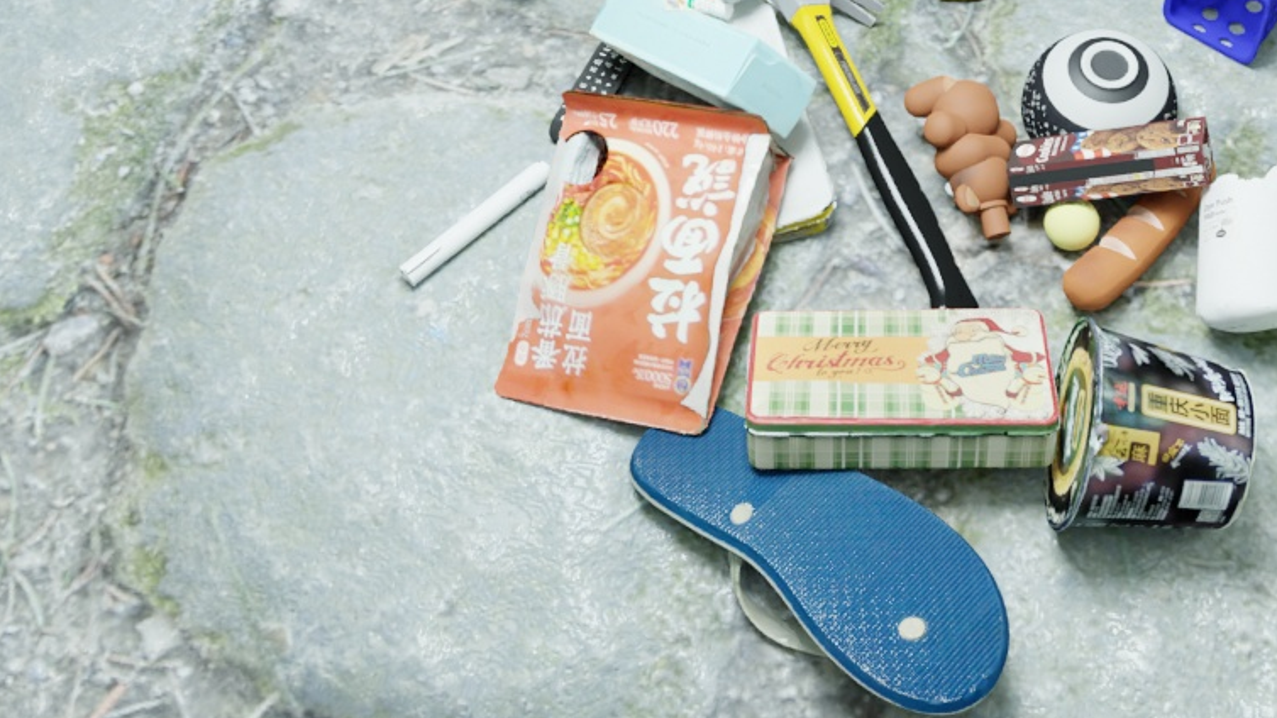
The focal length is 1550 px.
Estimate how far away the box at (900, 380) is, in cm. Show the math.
Opposite edges: (745, 398), (1057, 394)
Real span parallel to the image plane ≈ 20.9 cm
Span in pixels = √((1057 − 745)² + (398 − 394)²) = 312 px
Distance from the camera = focal length × real span ÷ span in pixels = 1550 × 20.9 ÷ 312 = 103.8 cm
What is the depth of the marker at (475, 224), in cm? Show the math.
Opposite edges: (402, 281), (549, 165)
Real span parallel to the image plane ≈ 13.7 cm
Span in pixels = √((549 − 402)² + (281 − 165)²) = 187 px
Distance from the camera = focal length × real span ÷ span in pixels = 1550 × 13.7 ÷ 187 = 113.6 cm
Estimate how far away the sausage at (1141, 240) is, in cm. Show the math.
Opposite edges: (1077, 310), (1204, 184)
Real span parallel to the image plane ≈ 13.1 cm
Span in pixels = √((1204 − 1077)² + (310 − 184)²) = 179 px
Distance from the camera = focal length × real span ÷ span in pixels = 1550 × 13.1 ÷ 179 = 113.4 cm
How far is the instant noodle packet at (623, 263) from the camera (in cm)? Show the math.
Opposite edges: (683, 104), (607, 420)
Real span parallel to the image plane ≈ 22.8 cm
Span in pixels = √((683 − 607)² + (420 − 104)²) = 325 px
Distance from the camera = focal length × real span ÷ span in pixels = 1550 × 22.8 ÷ 325 = 108.7 cm
